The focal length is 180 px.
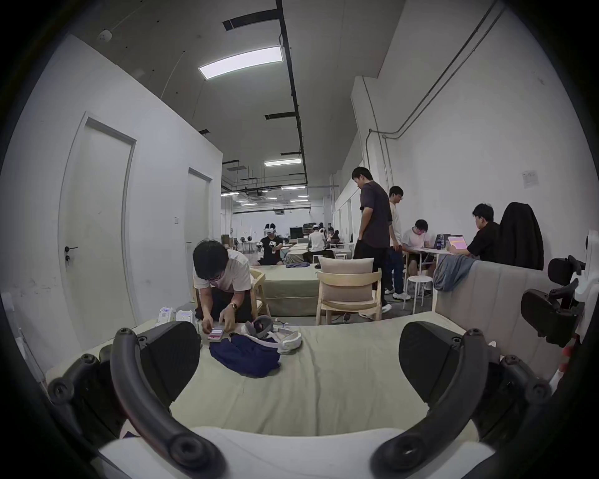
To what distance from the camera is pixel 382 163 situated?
3.392 meters

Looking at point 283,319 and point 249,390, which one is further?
point 283,319

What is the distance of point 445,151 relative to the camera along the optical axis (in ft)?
6.141

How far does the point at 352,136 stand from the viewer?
6.558m

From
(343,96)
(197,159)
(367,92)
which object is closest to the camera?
(197,159)

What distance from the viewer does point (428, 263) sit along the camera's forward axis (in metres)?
2.249

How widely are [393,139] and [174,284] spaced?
515.0cm

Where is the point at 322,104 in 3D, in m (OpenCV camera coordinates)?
(0.759, -4.455, 4.697)

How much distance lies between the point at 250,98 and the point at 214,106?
3.946ft

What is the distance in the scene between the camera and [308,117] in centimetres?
538.2

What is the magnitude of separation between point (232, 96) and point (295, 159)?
2895 millimetres

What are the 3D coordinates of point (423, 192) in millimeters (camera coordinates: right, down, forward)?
(2301, -887, 2708)

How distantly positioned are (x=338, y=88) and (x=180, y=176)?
4901 millimetres

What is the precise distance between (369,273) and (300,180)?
8216 millimetres

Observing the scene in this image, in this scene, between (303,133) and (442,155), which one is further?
(303,133)

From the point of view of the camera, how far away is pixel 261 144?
7.095m

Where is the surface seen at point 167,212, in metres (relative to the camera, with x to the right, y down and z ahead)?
(-1.892, -0.397, 2.069)

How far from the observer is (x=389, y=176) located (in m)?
3.384

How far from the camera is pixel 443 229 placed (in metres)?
2.223

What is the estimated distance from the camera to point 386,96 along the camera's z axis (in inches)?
125.17

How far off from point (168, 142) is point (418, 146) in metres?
4.276

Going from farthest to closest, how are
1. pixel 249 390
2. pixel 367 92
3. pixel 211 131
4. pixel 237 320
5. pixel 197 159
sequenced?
pixel 211 131 > pixel 367 92 > pixel 197 159 > pixel 237 320 > pixel 249 390

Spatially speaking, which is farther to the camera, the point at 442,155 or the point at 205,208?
the point at 205,208
